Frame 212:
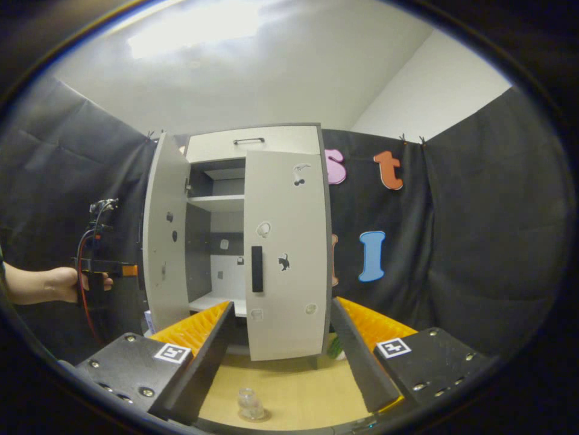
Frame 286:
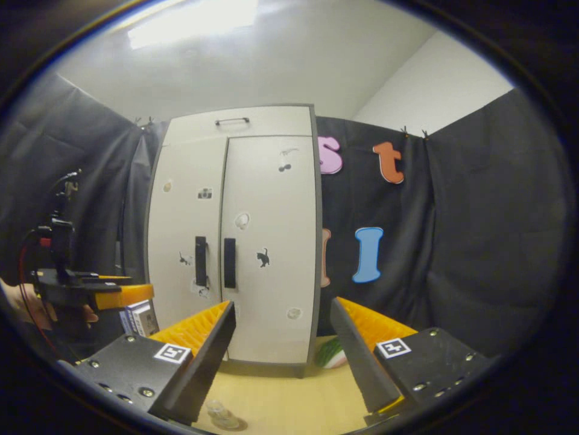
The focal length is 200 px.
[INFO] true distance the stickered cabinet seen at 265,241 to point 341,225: 523 mm.
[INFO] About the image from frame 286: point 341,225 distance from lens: 901 mm.
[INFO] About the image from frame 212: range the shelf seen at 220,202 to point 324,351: 763 mm.
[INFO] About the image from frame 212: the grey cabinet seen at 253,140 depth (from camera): 722 mm.
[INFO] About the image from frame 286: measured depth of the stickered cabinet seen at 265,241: 478 mm.
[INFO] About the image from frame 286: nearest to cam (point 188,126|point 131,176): Point 188,126.
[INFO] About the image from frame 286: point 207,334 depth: 89 mm.
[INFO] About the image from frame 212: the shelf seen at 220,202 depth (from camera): 760 mm.
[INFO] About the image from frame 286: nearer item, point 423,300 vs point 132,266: Point 132,266.
